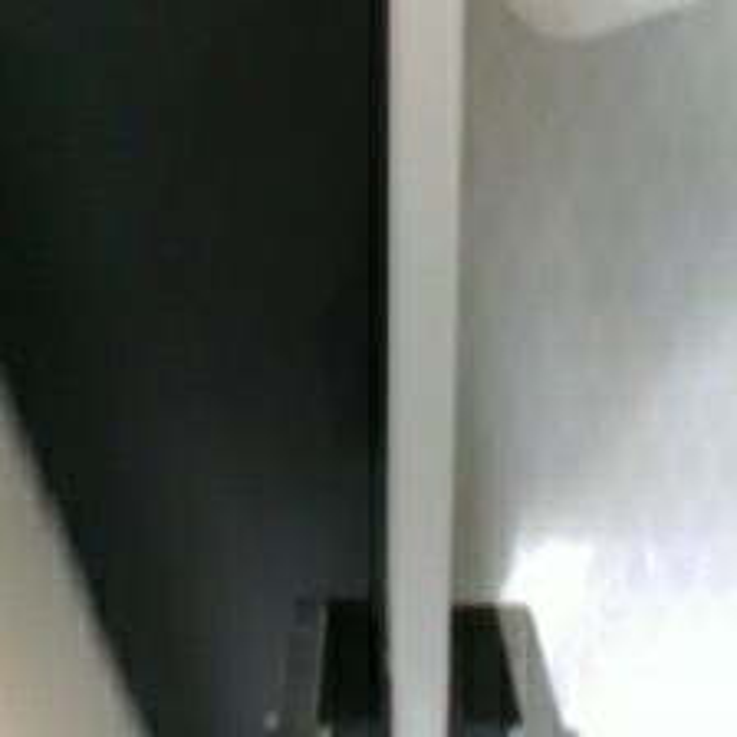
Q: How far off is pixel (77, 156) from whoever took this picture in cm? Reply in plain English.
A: It's 10.7 centimetres away.
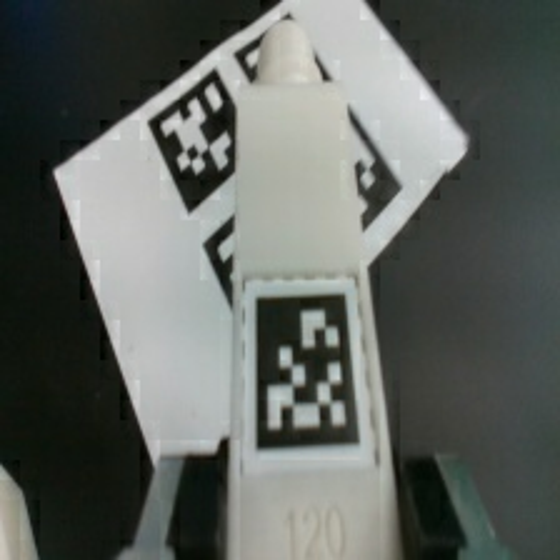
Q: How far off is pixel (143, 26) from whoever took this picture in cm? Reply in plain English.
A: It's 27.0 centimetres away.
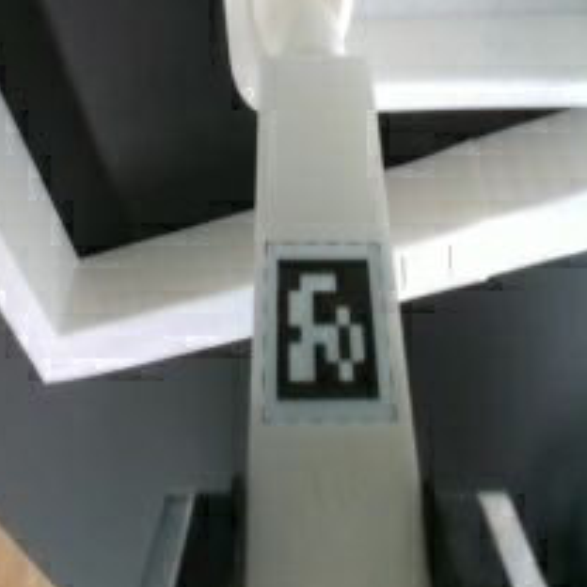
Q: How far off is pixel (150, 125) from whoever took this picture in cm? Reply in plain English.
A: It's 20.5 centimetres away.
